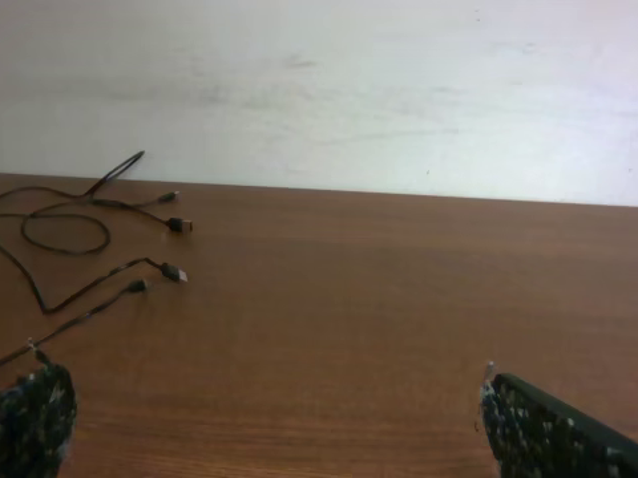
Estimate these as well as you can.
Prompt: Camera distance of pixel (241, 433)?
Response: Pixel (241, 433) sits about 276mm away.

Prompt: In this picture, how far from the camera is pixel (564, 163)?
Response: About 601mm from the camera.

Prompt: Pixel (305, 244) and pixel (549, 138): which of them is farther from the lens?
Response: The farther one is pixel (549, 138).

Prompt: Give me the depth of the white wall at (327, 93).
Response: Depth: 562mm.

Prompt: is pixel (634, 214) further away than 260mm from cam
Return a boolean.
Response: true

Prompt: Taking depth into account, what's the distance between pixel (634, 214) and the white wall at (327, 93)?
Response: Estimated: 444mm.

